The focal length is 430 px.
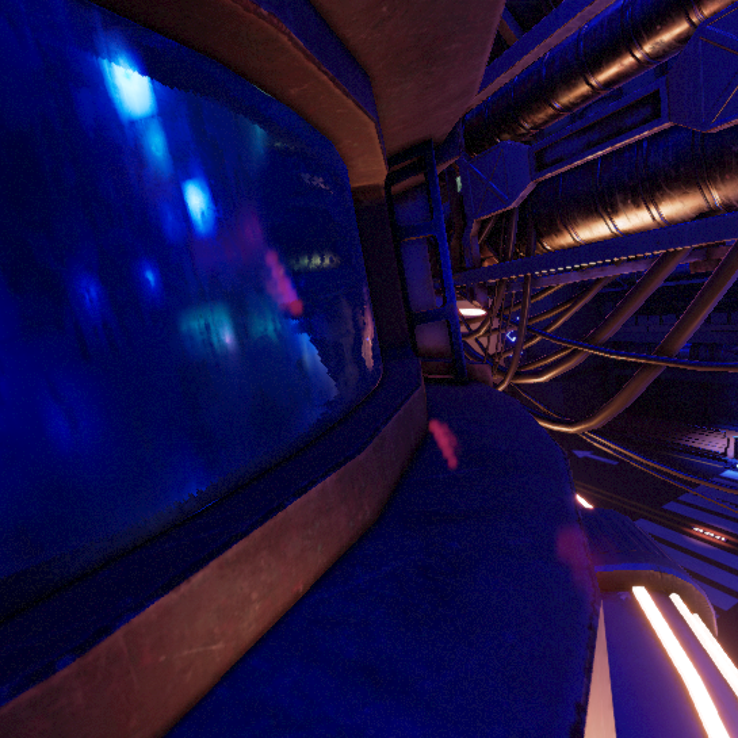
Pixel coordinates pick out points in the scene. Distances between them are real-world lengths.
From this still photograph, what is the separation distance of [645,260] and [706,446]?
23306mm

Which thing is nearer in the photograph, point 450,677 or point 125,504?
point 450,677

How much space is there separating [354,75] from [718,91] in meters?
3.22

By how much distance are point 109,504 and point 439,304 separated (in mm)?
6586

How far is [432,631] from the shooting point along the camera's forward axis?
33.5 inches

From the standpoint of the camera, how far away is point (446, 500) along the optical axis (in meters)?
1.30

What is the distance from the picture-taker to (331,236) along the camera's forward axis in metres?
1.60

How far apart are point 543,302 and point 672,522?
52.2 ft

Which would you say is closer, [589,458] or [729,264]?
[729,264]

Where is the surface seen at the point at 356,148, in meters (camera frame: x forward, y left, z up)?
(1.88, 0.05, 0.95)

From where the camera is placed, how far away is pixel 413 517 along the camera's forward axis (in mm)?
1200

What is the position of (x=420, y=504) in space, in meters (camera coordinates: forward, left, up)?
(1.27, -0.15, -0.40)

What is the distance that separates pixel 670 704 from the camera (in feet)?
4.35

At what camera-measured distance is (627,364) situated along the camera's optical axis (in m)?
30.2

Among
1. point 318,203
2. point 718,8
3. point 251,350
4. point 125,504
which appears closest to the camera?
point 125,504

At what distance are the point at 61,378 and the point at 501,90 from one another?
6259 mm

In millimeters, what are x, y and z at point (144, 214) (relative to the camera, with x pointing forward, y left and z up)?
(890, 455, 312)

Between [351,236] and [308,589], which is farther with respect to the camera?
[351,236]

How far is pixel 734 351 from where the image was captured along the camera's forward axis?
754 inches

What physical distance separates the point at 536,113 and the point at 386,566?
5689 millimetres

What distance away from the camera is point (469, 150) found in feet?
20.4

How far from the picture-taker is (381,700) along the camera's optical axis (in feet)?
2.36

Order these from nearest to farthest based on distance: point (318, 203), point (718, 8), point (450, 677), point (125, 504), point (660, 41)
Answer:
point (450, 677), point (125, 504), point (318, 203), point (718, 8), point (660, 41)
